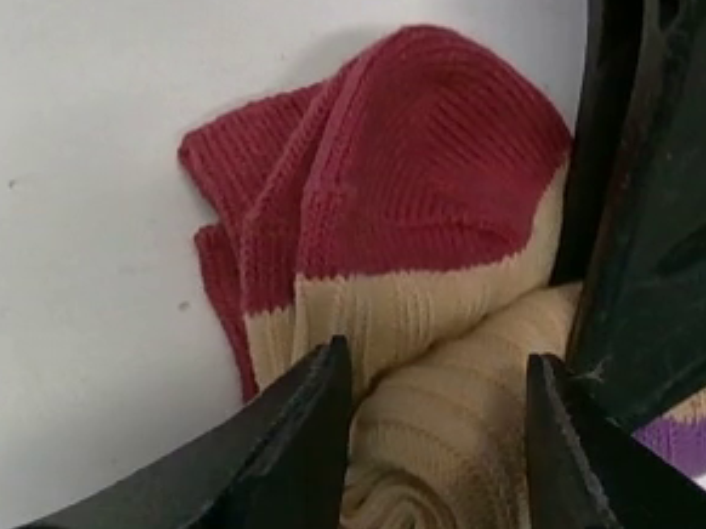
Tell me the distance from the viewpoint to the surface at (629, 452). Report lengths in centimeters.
Along the camera's viewing axis, the surface at (629, 452) is 10.0 cm out.
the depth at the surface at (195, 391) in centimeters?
Measured from the camera, the surface at (195, 391) is 17.5 cm away.
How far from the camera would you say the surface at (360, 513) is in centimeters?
The surface at (360, 513) sits 15.5 cm from the camera.
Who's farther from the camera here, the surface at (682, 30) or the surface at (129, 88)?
Of the pair the surface at (682, 30) and the surface at (129, 88), the one farther out is the surface at (129, 88).
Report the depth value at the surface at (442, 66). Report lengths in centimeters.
From the viewpoint of this photo, the surface at (442, 66) is 18.6 cm away.
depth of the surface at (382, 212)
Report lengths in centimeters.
The depth of the surface at (382, 212) is 17.6 cm.
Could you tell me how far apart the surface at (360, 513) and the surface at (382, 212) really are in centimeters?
Straight-line distance, the surface at (360, 513) to the surface at (382, 212): 5.4 cm.
